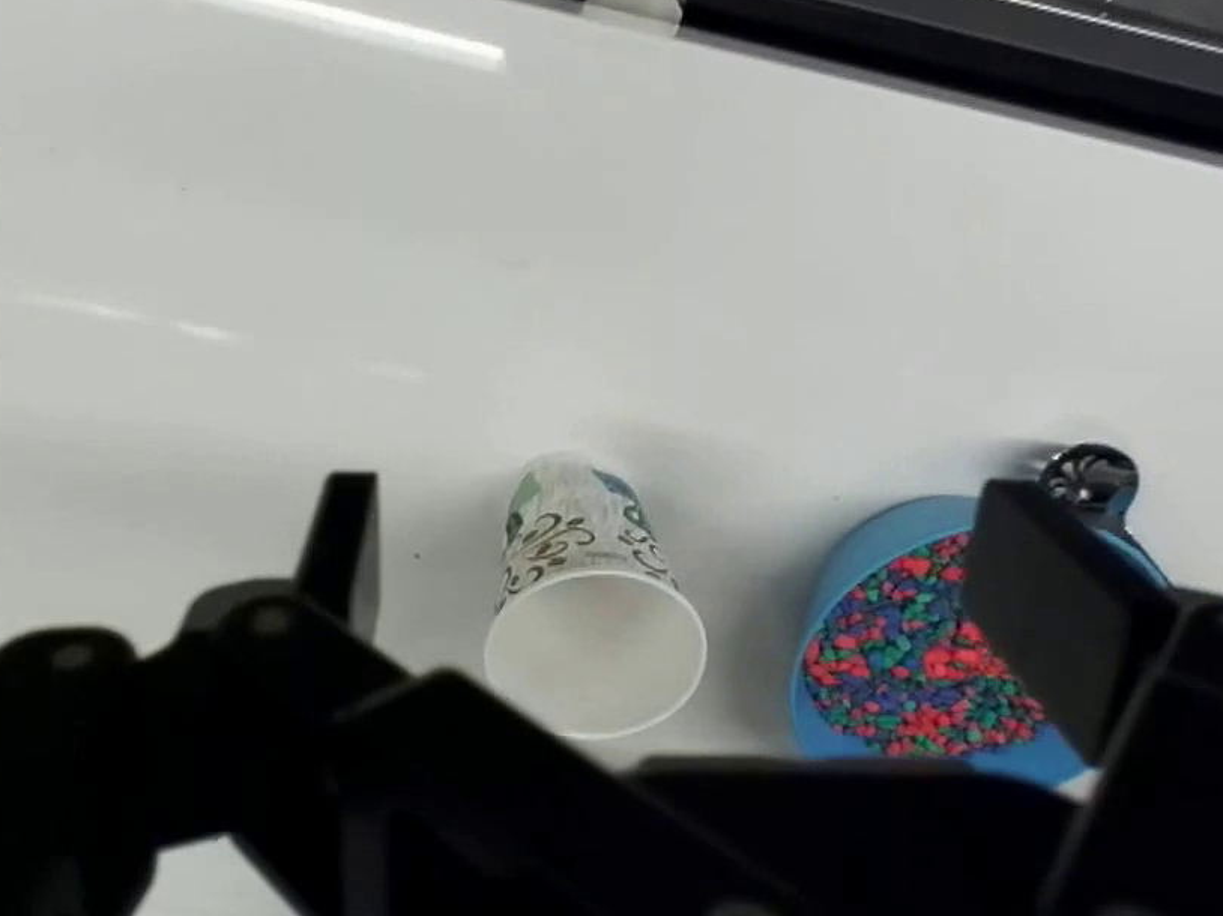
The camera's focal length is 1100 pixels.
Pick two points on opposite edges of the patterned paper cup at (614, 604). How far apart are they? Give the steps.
True span ~ 7.8 cm
Opposite edges: (501, 585), (701, 619)
Span in pixels = sqrt((701 - 501)**2 + (619 - 585)**2) = 203 px
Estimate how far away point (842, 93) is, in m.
0.440
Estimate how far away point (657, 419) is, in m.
0.513
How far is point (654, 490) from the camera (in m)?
0.533
